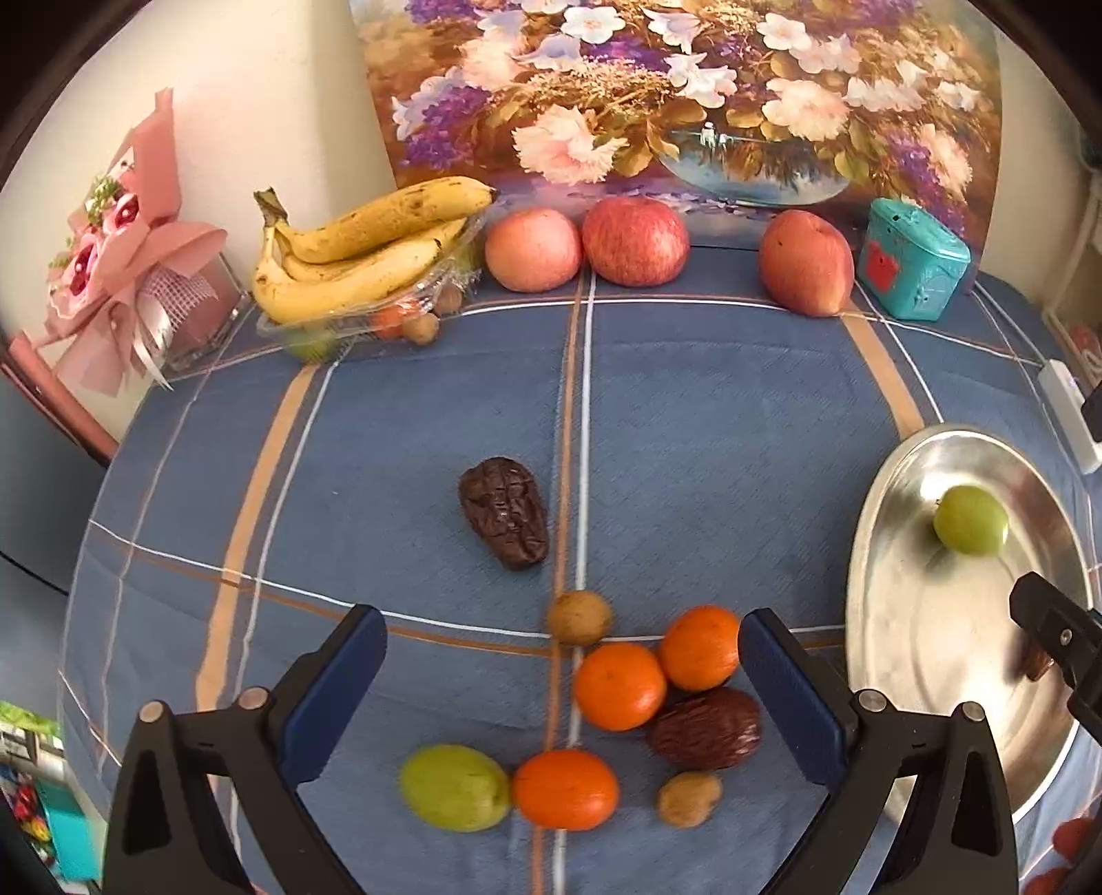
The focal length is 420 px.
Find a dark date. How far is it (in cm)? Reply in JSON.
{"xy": [499, 495], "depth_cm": 19.0}
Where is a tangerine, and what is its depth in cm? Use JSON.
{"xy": [618, 681], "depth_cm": 14.3}
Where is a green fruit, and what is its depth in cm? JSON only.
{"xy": [453, 787], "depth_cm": 12.5}
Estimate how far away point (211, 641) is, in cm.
19.6
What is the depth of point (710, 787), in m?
0.126
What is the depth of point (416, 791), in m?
0.126
